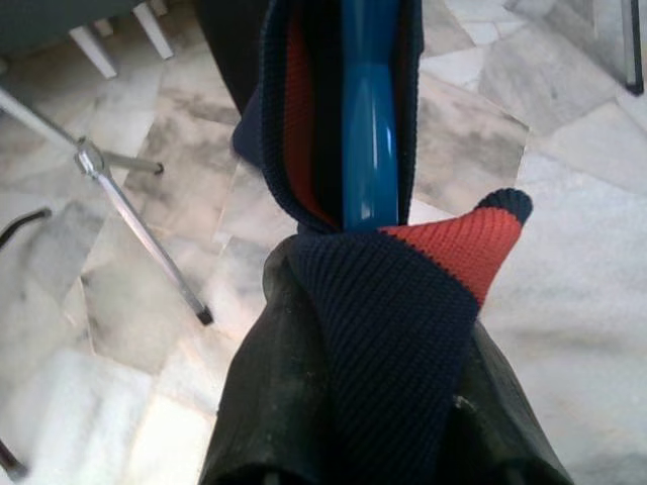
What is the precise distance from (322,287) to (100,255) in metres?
0.984

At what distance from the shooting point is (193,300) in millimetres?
772

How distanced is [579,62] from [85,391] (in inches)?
50.61

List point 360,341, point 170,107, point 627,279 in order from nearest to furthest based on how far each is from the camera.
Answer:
1. point 360,341
2. point 627,279
3. point 170,107

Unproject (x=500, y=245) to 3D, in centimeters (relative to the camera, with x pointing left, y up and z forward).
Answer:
(-2.7, 0.0, 6.1)

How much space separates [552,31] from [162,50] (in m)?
1.053

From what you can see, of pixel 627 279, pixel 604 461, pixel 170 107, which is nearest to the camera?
pixel 604 461

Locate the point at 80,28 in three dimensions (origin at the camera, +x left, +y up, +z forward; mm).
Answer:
(617, 544, 1036)

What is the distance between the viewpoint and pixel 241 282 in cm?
81.8

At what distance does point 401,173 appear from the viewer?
75mm

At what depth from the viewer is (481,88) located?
965mm

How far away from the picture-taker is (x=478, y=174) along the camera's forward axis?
0.860 m

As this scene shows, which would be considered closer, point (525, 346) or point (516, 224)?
point (516, 224)

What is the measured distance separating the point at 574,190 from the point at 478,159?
196mm

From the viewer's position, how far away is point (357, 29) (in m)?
0.075

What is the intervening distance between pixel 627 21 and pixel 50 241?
4.416 ft

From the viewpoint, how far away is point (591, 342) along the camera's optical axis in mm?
687

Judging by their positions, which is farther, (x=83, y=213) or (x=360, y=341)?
(x=83, y=213)

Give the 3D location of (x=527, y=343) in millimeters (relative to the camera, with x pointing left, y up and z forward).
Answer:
(-353, -174, 699)

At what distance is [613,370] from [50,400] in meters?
1.020

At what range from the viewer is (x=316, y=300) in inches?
2.44

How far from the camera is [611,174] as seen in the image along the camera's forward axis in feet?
2.681

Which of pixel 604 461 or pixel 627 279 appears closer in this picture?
pixel 604 461
